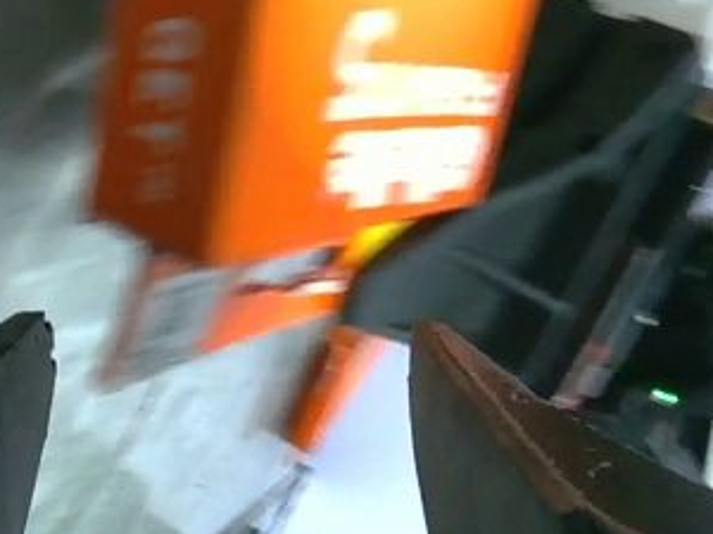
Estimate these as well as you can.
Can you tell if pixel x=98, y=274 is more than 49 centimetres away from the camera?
no

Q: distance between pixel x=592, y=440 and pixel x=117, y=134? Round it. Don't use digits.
seven centimetres

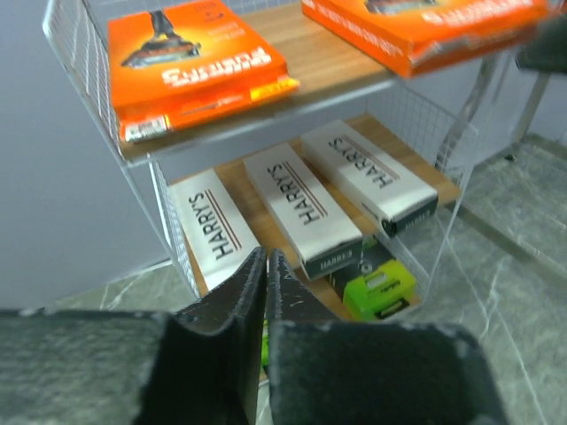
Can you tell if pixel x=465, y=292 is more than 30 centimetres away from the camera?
yes

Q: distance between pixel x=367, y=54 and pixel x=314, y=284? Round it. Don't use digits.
forty-one centimetres

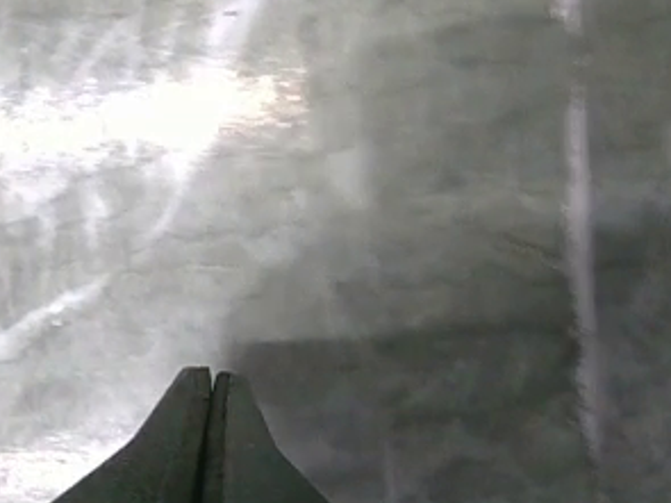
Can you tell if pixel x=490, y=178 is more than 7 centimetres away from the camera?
yes

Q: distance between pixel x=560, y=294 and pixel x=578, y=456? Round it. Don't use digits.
three centimetres

